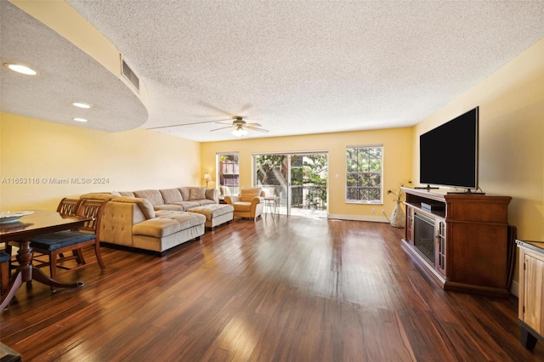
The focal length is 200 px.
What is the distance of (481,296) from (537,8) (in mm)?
2566

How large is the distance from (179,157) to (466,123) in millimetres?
6828

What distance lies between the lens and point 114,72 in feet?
6.37

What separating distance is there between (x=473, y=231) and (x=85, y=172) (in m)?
6.36

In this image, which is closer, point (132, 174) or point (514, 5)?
point (514, 5)

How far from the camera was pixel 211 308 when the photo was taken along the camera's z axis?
72.7 inches

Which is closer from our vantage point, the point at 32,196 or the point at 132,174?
the point at 32,196

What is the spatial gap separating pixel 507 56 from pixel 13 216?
5.32 metres

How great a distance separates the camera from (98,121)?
3637 millimetres

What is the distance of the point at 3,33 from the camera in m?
1.36

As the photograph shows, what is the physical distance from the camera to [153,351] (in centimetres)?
139

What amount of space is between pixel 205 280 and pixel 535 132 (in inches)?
148

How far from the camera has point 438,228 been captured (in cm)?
237

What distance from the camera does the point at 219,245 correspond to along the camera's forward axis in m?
3.58

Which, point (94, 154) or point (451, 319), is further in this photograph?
point (94, 154)

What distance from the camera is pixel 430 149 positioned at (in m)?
2.96

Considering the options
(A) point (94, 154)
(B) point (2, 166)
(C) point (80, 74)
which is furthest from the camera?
(A) point (94, 154)

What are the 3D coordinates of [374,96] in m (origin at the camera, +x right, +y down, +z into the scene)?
(1.62, -1.34, 3.16)

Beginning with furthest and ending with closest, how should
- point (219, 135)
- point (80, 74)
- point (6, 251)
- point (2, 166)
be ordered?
1. point (219, 135)
2. point (2, 166)
3. point (6, 251)
4. point (80, 74)

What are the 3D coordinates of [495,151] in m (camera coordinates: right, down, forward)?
(2.70, -0.36, 2.42)

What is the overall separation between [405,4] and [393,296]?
2.56 metres

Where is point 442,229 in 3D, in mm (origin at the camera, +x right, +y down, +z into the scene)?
(1950, 550, 2285)

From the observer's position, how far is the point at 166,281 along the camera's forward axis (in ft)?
7.64
